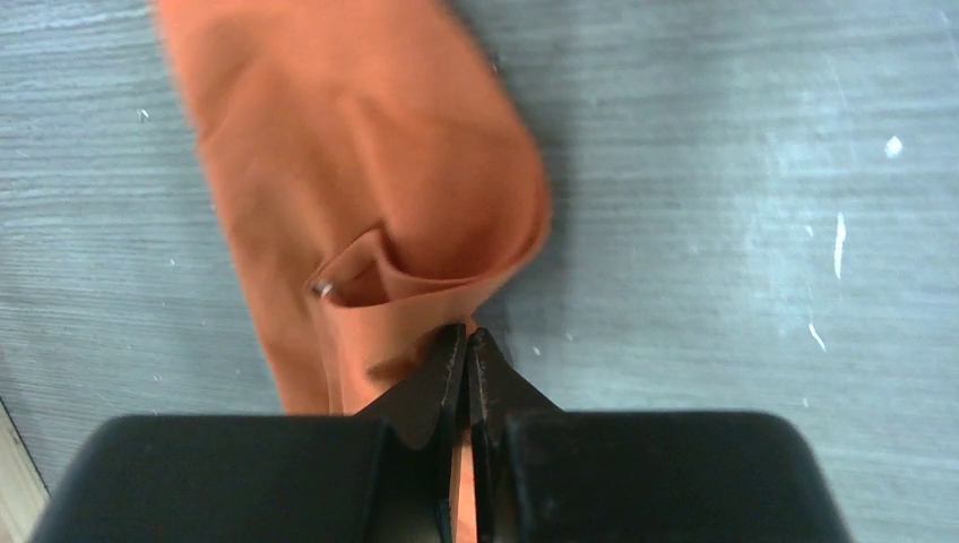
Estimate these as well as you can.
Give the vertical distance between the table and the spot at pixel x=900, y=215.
0 millimeters
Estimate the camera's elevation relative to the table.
133 millimeters
